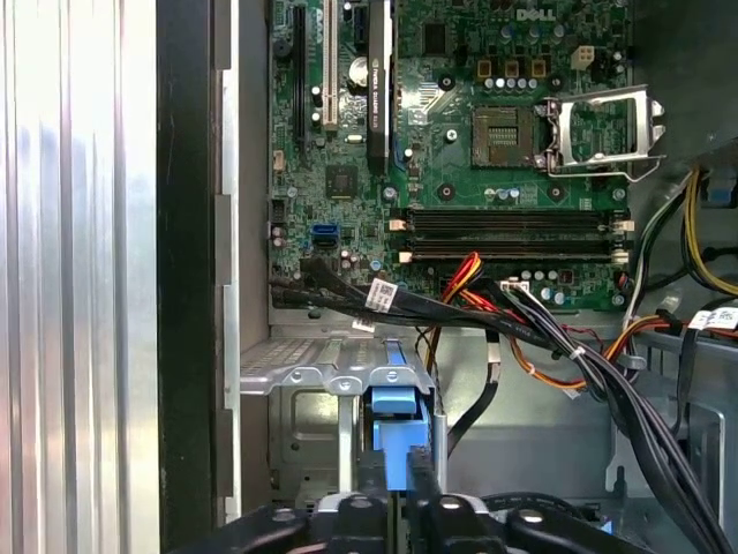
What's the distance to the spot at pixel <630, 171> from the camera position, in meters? The camera is 0.297 m from the spot at pixel <630, 171>.
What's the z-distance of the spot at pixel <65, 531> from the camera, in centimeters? Roughly 33.7 cm.
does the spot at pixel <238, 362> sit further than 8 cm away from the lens yes
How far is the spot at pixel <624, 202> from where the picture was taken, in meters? It's about 0.309 m away.
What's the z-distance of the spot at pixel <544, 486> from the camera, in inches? Approximately 13.0 in.
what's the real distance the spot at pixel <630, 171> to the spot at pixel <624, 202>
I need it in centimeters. ~2.2 cm
